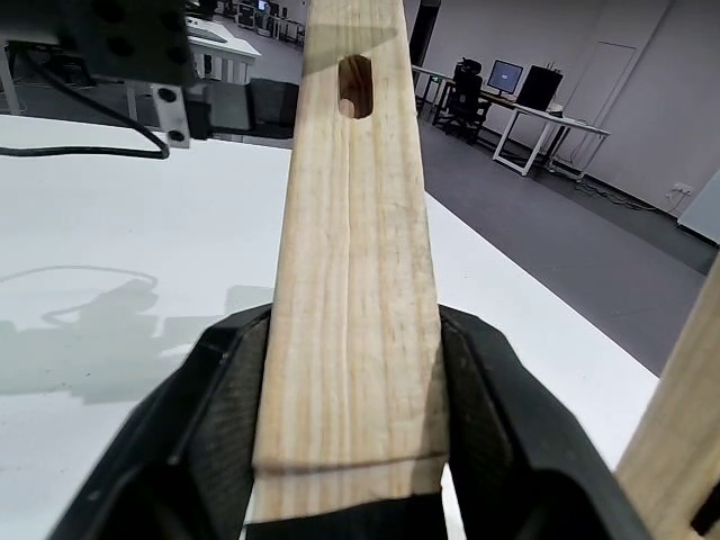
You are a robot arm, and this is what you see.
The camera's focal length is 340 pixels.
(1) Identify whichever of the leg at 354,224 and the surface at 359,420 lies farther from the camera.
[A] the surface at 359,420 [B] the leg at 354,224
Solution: [B] the leg at 354,224
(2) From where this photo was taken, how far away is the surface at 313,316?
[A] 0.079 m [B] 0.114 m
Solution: [A] 0.079 m
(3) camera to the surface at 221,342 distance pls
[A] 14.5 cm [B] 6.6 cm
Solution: [B] 6.6 cm
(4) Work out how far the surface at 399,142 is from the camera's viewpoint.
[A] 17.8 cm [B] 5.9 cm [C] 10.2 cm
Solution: [C] 10.2 cm
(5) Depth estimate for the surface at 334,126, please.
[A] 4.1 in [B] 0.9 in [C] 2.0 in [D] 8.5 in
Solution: [A] 4.1 in
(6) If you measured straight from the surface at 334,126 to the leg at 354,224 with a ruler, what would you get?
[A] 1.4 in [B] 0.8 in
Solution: [A] 1.4 in
